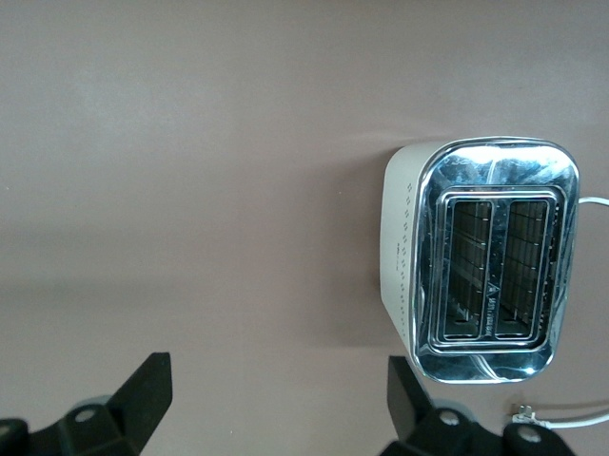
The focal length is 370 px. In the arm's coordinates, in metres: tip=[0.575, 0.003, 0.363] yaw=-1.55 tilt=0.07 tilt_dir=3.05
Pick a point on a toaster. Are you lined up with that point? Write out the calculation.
Toaster: pixel (479, 214)
Going straight down, the gripper lands at: (298, 225)
Error right in the picture: about 0.181 m
Error up in the picture: about 0.036 m
Picture right, in the arm's axes = (cos(yaw), sin(yaw)) = (cos(-1.55), sin(-1.55)) = (0.021, -1.000)
Picture up, in the arm's axes = (-sin(yaw), cos(yaw)) = (1.000, 0.021)
Move = error right * picture right + error up * picture up = 0.181 * (0.021, -1.000) + 0.036 * (1.000, 0.021) = (0.040, -0.180) m
Target = tip + move = (0.575, 0.003) + (0.040, -0.180) = (0.615, -0.177) m
Length of the move = sqrt(0.040^2 + (-0.180)^2) = 0.184 m
Lined up (within 0.02 m)? 0.184 >= 0.02, so no
